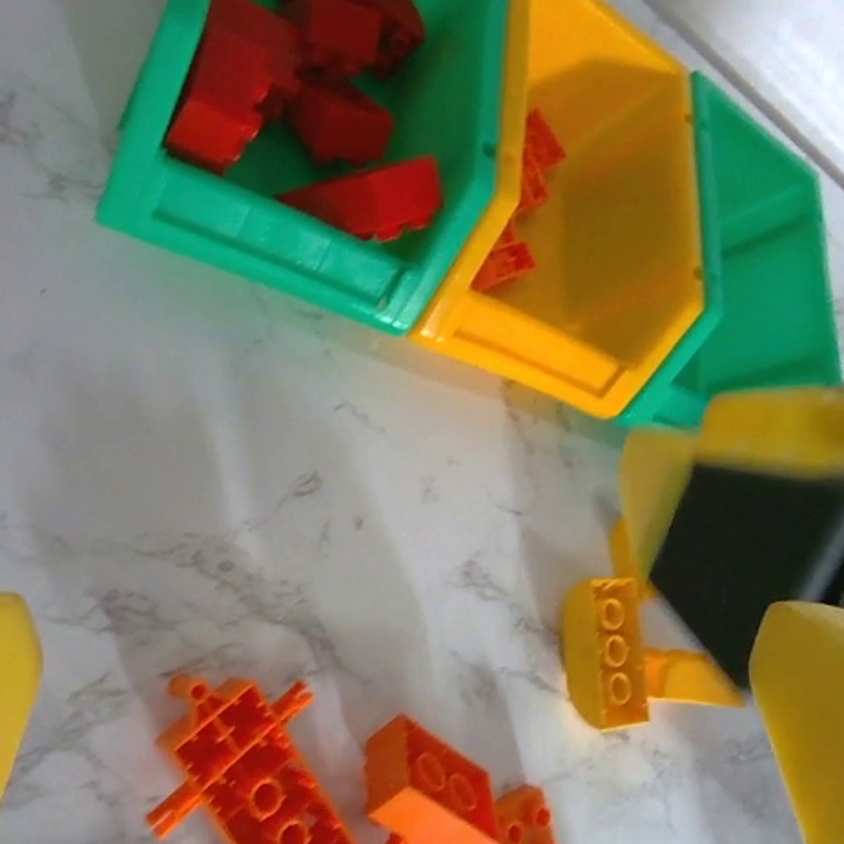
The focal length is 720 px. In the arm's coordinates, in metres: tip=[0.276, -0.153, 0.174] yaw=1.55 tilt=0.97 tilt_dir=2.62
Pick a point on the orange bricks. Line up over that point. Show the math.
Orange bricks: pixel (427, 781)
Going straight down, the gripper lands at: (98, 627)
Error right in the image ≈ 0.107 m
Error up in the image ≈ -0.049 m
Image right, in the arm's axes = (cos(yaw), sin(yaw)) = (cos(1.55), sin(1.55)) = (0.021, 1.000)
Image up, in the arm's axes = (-sin(yaw), cos(yaw)) = (-1.000, 0.021)
Move = error right × image right + error up × image up = 0.107 × (0.021, 1.000) + (-0.049) × (-1.000, 0.021) = (0.051, 0.106) m
New position = tip + move = (0.276, -0.153) + (0.051, 0.106) = (0.327, -0.047) m
Length of the move = √(0.051² + 0.106²) = 0.118 m
Lined up to begin with (within 0.02 m)? 0.118 ≥ 0.02, so no
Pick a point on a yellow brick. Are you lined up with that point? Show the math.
Yellow brick: pixel (607, 655)
Going straight down, the gripper lands at: (98, 627)
Error right in the image ≈ 0.210 m
Error up in the image ≈ -0.009 m
Image right, in the arm's axes = (cos(yaw), sin(yaw)) = (cos(1.55), sin(1.55)) = (0.021, 1.000)
Image up, in the arm's axes = (-sin(yaw), cos(yaw)) = (-1.000, 0.021)
Move = error right × image right + error up × image up = 0.210 × (0.021, 1.000) + (-0.009) × (-1.000, 0.021) = (0.013, 0.210) m
New position = tip + move = (0.276, -0.153) + (0.013, 0.210) = (0.289, 0.057) m
Length of the move = √(0.013² + 0.210²) = 0.210 m
Lined up (within 0.02 m)? 0.210 ≥ 0.02, so no
